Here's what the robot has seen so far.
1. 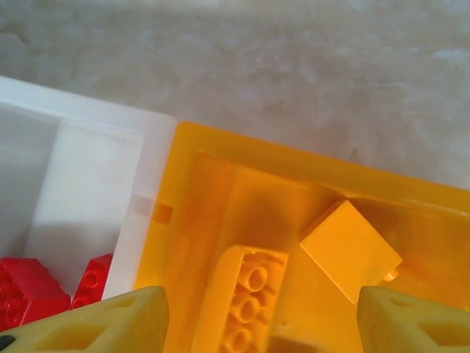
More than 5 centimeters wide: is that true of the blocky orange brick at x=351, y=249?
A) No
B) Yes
A)
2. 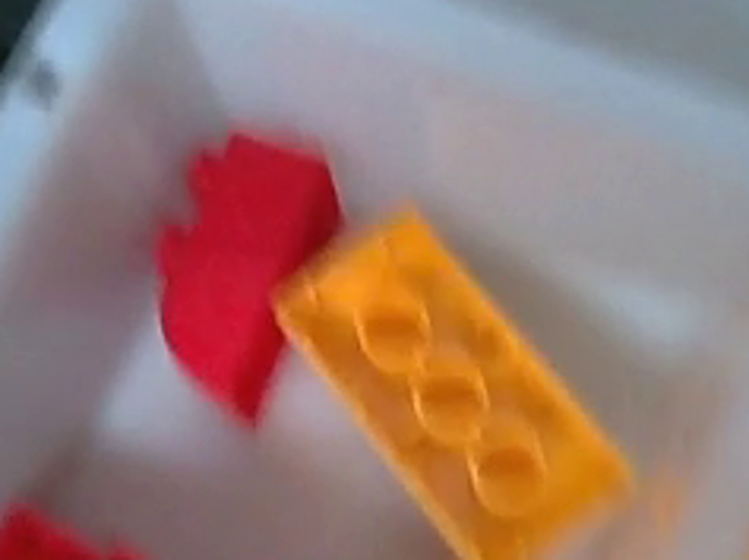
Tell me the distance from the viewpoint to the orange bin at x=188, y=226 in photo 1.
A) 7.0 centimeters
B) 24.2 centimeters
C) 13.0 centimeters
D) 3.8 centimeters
C)
